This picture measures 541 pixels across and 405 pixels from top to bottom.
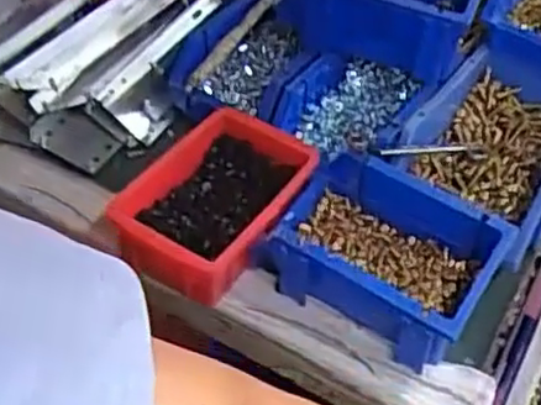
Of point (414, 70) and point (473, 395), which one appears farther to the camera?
point (414, 70)

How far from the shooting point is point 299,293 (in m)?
0.593

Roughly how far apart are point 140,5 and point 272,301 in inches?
14.05

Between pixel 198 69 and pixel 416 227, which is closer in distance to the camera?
pixel 416 227

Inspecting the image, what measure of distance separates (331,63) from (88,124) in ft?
0.708

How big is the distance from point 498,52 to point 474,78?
1.34 inches

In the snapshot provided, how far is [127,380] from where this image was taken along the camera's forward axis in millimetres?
298

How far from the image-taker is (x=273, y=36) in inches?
29.31

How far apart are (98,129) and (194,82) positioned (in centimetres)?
9.0

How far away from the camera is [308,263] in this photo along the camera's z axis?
0.543 metres

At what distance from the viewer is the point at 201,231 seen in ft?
1.991

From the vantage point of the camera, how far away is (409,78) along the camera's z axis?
677mm

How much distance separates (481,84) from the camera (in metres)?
0.678

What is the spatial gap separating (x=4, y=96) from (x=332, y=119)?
0.928ft

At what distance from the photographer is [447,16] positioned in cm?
60.0

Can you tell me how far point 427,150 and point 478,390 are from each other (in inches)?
7.18

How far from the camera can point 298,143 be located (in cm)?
63.7

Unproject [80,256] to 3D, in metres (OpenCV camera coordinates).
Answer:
(-0.072, 0.020, 0.313)

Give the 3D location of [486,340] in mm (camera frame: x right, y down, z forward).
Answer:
(154, 98, 573)

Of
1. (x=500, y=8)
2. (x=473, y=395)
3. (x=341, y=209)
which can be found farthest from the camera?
(x=500, y=8)

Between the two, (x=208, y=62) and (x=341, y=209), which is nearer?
(x=341, y=209)

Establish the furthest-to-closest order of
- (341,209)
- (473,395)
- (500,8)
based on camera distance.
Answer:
(500,8) → (341,209) → (473,395)

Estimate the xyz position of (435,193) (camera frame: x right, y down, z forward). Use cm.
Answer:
(11.7, -0.6, 56.8)
